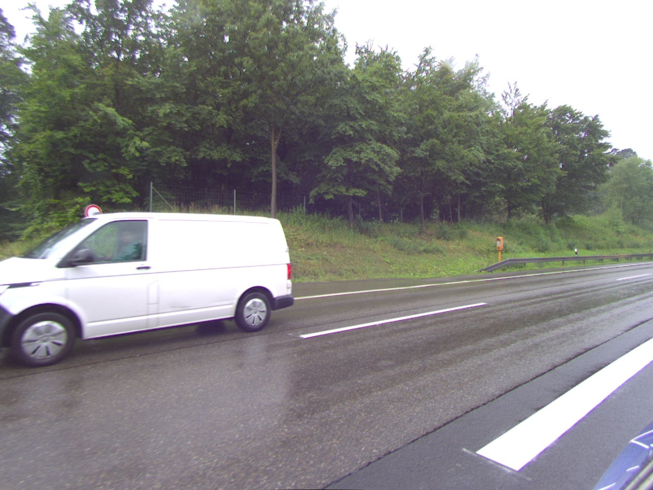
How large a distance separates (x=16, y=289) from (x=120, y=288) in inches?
45.8

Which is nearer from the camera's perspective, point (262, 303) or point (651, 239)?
point (262, 303)

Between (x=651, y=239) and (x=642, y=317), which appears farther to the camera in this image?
(x=651, y=239)

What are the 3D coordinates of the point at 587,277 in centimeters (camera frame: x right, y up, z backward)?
(1160, -139, -1832)

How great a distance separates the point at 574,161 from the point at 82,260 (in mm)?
48409

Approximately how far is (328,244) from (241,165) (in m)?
8.41

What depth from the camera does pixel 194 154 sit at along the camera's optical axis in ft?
67.4

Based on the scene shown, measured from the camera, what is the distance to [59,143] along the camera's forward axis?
19039 mm

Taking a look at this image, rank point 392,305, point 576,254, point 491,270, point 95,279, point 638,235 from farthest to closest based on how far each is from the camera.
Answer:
point 638,235, point 576,254, point 491,270, point 392,305, point 95,279

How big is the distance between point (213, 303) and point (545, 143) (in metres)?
37.2

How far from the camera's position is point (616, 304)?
397 inches

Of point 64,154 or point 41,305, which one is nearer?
point 41,305

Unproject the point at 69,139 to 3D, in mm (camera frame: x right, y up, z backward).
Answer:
(-12762, 5065, -19803)

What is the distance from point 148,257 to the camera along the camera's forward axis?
19.1 feet

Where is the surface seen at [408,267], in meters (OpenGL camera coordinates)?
(4.10, -1.09, -20.34)

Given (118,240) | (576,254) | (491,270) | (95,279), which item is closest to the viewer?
(95,279)

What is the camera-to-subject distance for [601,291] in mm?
13000

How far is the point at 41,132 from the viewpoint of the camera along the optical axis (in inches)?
651

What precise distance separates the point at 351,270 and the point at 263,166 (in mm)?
8488

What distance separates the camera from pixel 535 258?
26613 millimetres

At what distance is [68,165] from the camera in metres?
18.0

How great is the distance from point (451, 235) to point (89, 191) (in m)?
22.9

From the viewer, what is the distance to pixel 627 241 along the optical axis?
4802 centimetres
